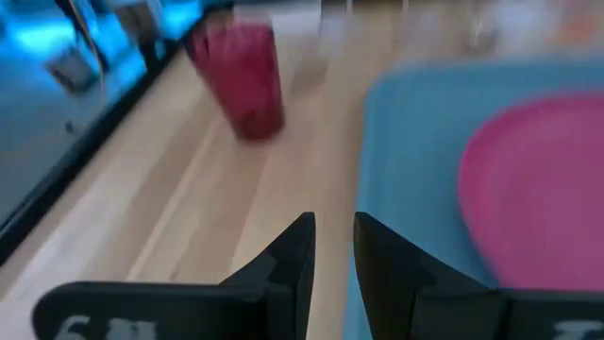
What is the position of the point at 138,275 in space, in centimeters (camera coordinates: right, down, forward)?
(-15.1, 9.3, 27.5)

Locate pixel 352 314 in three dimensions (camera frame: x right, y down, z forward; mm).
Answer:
(31, 93, 199)

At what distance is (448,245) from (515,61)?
0.822 feet

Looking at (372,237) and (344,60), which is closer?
(372,237)

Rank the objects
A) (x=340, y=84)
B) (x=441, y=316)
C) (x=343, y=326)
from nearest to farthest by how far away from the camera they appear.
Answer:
(x=441, y=316) → (x=343, y=326) → (x=340, y=84)

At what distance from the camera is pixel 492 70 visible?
1.175 ft

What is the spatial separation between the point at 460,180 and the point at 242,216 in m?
0.196

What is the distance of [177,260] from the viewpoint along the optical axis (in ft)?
0.914

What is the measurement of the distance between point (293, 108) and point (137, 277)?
10.35 inches

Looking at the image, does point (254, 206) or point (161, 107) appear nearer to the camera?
point (254, 206)

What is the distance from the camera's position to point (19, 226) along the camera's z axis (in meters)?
0.325

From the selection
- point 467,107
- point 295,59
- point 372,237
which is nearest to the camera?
point 372,237

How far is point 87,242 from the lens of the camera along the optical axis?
312 millimetres

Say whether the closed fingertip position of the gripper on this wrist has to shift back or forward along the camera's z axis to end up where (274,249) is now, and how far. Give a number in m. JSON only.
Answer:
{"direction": "back", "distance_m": 0.034}

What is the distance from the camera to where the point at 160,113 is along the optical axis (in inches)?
18.07

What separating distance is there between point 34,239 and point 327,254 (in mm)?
318

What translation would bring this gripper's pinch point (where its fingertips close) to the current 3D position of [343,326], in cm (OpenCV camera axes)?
(1.7, 9.0, 10.6)

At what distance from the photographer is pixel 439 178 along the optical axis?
0.286 metres

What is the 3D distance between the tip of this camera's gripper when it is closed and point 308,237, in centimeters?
2.7

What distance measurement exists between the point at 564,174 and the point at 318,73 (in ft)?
1.056

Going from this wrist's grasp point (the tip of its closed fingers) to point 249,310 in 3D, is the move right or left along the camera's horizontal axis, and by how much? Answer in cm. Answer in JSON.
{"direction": "left", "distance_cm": 1.7}

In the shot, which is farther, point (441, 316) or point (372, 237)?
point (372, 237)

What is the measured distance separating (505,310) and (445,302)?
0.044 feet

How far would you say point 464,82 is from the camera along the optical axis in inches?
14.60

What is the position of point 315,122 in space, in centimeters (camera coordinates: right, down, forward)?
(1.3, -6.3, 37.9)

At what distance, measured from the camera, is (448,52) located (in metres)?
0.433

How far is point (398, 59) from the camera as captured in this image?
0.445 m
